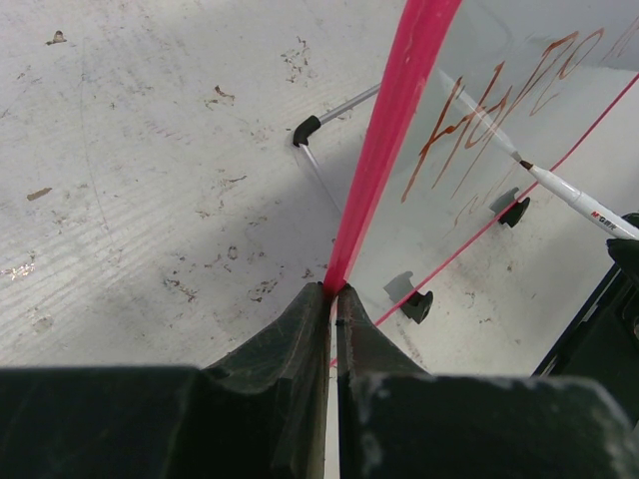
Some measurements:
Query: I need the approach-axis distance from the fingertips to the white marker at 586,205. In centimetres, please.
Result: Looks like 8.3 centimetres.
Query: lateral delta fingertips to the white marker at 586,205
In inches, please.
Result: From here, 5.2 inches right.
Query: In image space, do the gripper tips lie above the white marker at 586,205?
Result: No.
